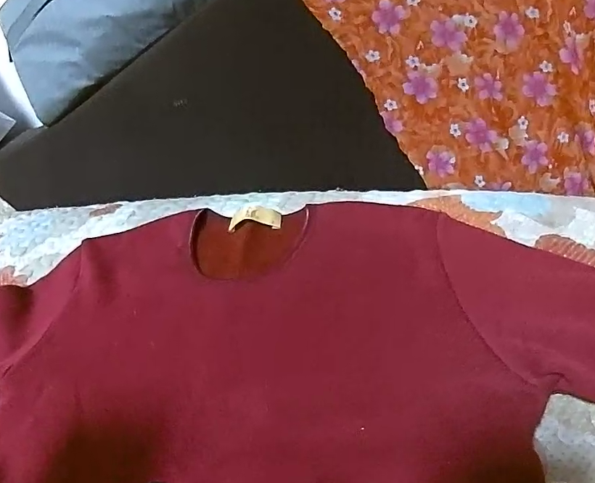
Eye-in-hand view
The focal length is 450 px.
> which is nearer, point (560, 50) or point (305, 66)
point (560, 50)
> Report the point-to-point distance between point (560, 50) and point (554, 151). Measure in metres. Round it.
0.11 metres
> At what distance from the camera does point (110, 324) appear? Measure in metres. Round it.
0.31 metres
